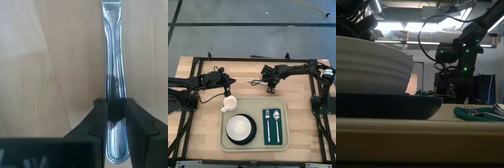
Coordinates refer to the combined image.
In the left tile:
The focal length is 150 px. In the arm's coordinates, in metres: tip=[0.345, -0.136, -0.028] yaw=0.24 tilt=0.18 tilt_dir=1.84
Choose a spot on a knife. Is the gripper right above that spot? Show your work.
Knife: pixel (115, 94)
Spot straight below the gripper: (114, 110)
Offset right in the image ≈ -0.001 m
Offset up in the image ≈ 0.017 m
Image right, in the arm's axes = (cos(yaw), sin(yaw)) = (cos(0.24), sin(0.24)) = (0.971, 0.238)
Image up, in the arm's axes = (-sin(yaw), cos(yaw)) = (-0.238, 0.971)
Move = offset right × image right + offset up × image up = -0.001 × (0.971, 0.238) + 0.017 × (-0.238, 0.971) = (-0.005, 0.016) m
Target = tip + move = (0.345, -0.136) + (-0.005, 0.016) = (0.340, -0.120) m
Length of the move = √((-0.005)² + 0.016²) = 0.017 m
Lined up (within 0.02 m)? 0.017 < 0.02, so yes
